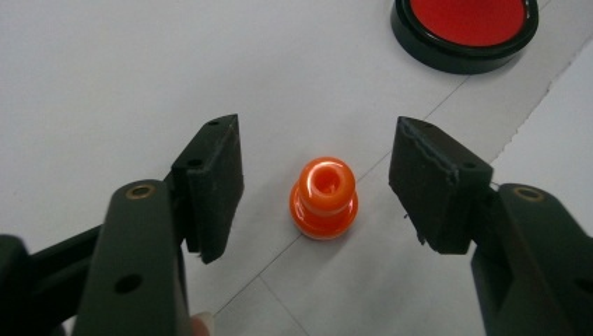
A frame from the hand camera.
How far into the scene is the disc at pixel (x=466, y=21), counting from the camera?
Close to 14.7 centimeters.

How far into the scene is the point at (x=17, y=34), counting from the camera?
Close to 16.7 centimeters.

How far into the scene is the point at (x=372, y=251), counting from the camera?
Close to 12.0 centimeters.

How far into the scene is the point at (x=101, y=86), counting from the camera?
Close to 15.3 centimeters.

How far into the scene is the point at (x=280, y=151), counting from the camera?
Close to 13.7 centimeters.

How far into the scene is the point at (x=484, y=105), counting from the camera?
Close to 14.3 centimeters.

